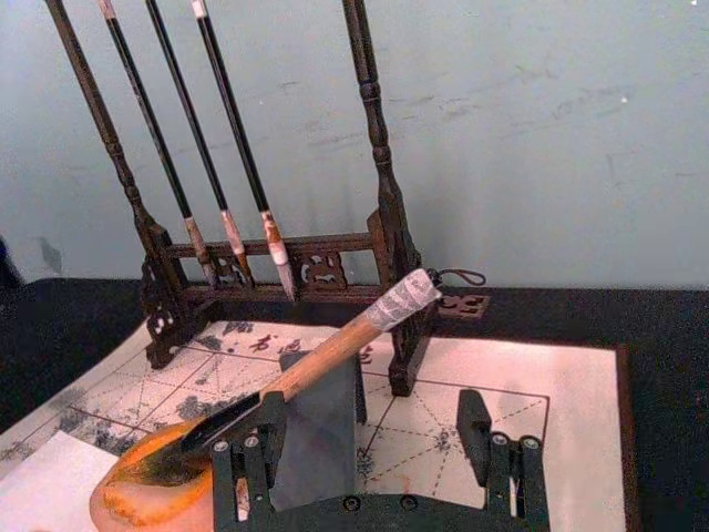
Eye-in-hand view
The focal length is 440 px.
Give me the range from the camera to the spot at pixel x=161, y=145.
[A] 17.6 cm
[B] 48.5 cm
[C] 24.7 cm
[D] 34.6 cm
D
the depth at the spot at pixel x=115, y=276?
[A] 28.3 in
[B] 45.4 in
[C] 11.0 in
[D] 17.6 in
A
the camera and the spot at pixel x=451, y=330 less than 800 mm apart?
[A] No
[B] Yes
B
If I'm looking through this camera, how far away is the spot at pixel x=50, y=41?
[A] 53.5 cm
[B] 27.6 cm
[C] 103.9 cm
A
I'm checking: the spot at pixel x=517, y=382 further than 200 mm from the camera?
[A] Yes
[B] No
A
